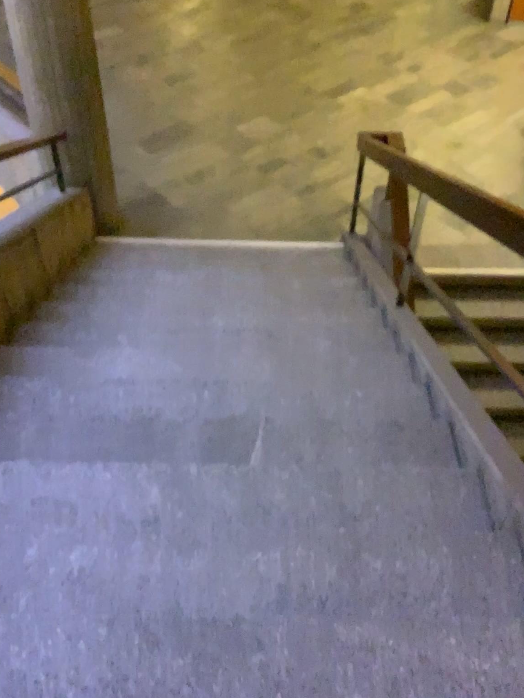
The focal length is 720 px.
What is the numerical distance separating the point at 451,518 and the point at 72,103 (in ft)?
12.8

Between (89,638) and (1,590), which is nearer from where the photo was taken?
(89,638)

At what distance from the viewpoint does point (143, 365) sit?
3.08 meters

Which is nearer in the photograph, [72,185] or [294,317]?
[294,317]

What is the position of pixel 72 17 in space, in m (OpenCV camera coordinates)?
(-1.21, -2.12, 4.60)

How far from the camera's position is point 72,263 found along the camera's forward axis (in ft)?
15.0

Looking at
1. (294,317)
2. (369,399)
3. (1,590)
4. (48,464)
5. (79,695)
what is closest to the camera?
(79,695)

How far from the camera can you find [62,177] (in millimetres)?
4786

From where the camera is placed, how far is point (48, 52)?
459 centimetres

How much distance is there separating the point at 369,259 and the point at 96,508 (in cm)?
289

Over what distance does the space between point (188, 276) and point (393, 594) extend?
2812mm

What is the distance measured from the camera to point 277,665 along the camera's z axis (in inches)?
63.3

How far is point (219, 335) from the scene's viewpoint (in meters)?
3.42

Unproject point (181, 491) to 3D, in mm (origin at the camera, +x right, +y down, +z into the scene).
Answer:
(-243, 432, 2202)

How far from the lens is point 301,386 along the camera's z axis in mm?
2963

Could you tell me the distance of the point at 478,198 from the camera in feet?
7.89

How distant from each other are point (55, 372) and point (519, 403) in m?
1.81

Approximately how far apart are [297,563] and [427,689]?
459 mm

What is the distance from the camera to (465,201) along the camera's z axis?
248cm

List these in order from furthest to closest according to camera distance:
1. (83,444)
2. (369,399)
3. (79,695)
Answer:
(369,399)
(83,444)
(79,695)

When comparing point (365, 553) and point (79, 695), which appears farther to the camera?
point (365, 553)

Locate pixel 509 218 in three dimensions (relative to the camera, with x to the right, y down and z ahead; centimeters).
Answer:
(75, -39, 218)

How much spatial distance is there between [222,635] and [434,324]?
1951mm
